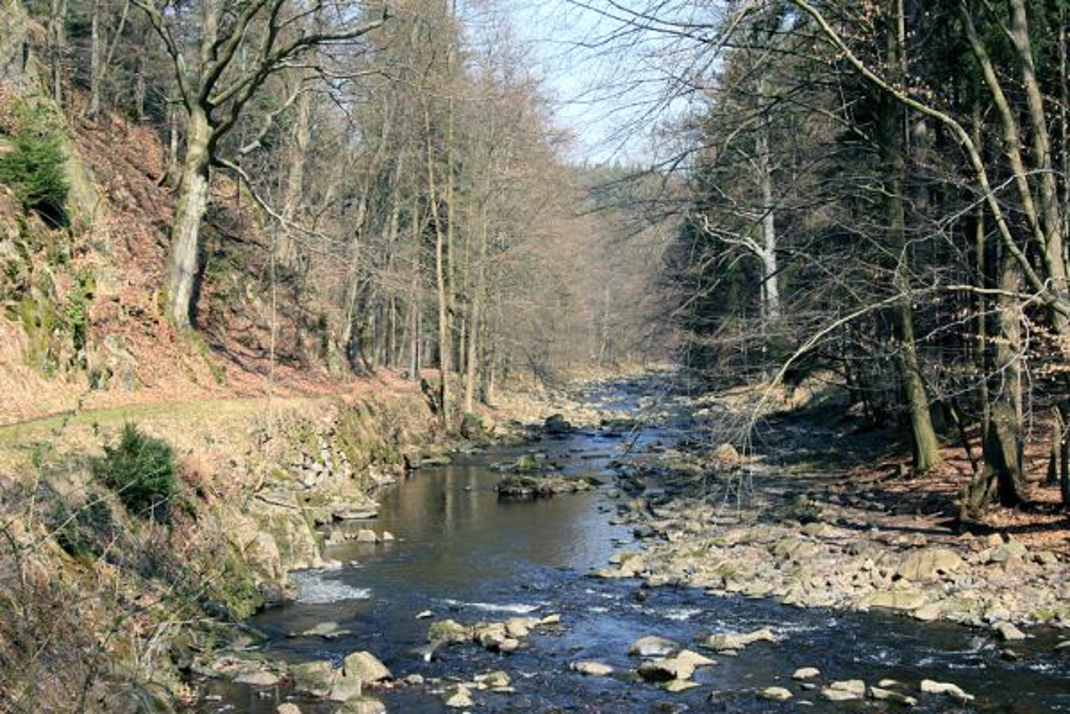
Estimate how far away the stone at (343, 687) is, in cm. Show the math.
Opposite edges: (330, 688), (362, 688)
Actual span: about 33.0 cm
Apparent span = 362 - 330 = 32 px
Focal length: about 970 px
Depth = focal length * actual span / apparent span = 970 * 33.0 / 32 = 1000.3 cm
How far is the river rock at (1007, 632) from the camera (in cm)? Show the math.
Opposite edges: (996, 622), (1019, 641)
Actual span: about 33.4 cm
Apparent span = sqrt((1019 - 996)^2 + (641 - 622)^2) = 30 px
Depth = focal length * actual span / apparent span = 970 * 33.4 / 30 = 1079.9 cm
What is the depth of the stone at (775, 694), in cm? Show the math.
Opposite edges: (758, 692), (792, 696)
Actual span: about 34.7 cm
Apparent span = sqrt((792 - 758)^2 + (696 - 692)^2) = 34 px
Depth = focal length * actual span / apparent span = 970 * 34.7 / 34 = 990.0 cm
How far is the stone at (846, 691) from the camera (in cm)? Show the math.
Opposite edges: (826, 690), (866, 687)
Actual span: about 40.4 cm
Apparent span = sqrt((866 - 826)^2 + (690 - 687)^2) = 40 px
Depth = focal length * actual span / apparent span = 970 * 40.4 / 40 = 979.7 cm
